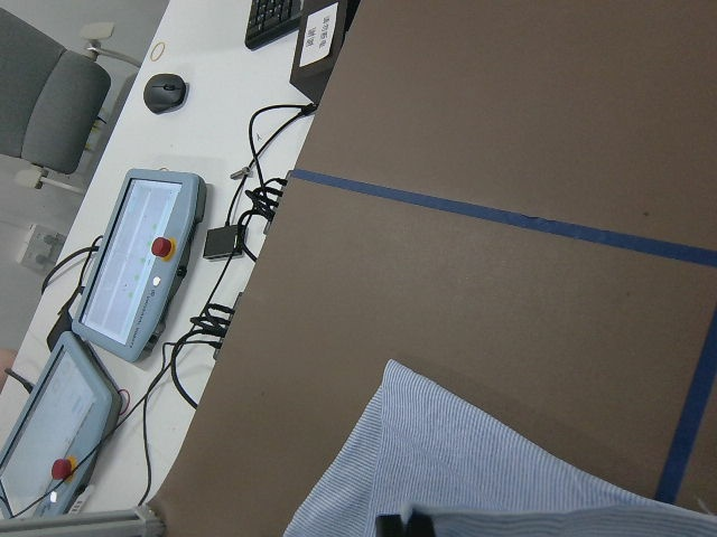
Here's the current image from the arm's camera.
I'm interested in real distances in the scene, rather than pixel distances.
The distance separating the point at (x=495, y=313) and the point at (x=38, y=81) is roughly 191.1cm.
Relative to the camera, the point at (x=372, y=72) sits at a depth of 52.9cm.
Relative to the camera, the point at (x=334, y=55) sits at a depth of 62.7cm.
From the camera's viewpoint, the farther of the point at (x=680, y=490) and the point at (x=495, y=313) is the point at (x=495, y=313).
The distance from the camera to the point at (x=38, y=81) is 173.2cm.
